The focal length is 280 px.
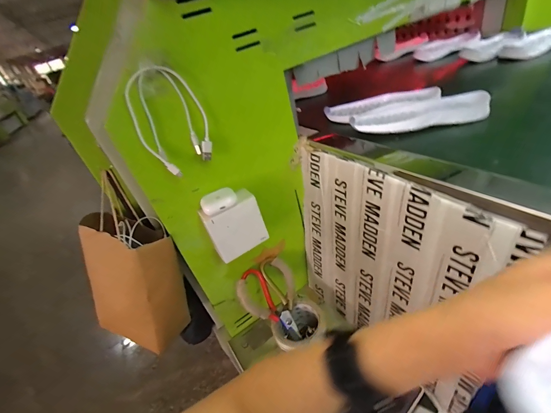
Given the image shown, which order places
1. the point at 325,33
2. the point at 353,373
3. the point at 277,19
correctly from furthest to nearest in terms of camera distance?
the point at 325,33 > the point at 277,19 > the point at 353,373

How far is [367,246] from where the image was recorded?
0.434 m

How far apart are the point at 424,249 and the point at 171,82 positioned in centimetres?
37.8

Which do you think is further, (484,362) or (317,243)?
(317,243)

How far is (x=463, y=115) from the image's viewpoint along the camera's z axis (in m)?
0.423

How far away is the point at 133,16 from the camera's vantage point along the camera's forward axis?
35.2 cm

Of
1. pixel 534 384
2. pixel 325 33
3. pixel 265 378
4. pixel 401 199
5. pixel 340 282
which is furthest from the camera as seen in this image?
pixel 340 282

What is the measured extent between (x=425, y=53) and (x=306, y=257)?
63.5 centimetres

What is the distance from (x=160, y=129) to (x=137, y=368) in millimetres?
1615

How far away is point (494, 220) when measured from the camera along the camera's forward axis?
266mm

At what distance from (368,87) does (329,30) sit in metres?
0.389

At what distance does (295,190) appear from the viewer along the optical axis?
0.532 m

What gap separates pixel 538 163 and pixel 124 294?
1.931 feet

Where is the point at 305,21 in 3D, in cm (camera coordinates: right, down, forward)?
(4.4, -27.4, 41.3)

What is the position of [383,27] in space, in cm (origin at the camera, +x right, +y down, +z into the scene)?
(19.0, -31.6, 49.3)

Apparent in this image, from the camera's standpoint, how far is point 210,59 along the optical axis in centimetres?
36.3

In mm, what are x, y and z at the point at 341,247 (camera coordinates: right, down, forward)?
(117, 71, 490)

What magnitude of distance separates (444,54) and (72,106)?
86.4 cm

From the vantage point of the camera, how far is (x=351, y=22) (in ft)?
1.510

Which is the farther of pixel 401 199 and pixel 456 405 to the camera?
pixel 456 405

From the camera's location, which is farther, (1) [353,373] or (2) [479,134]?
(2) [479,134]

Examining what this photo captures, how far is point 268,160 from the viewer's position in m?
0.480

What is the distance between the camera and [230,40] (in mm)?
368
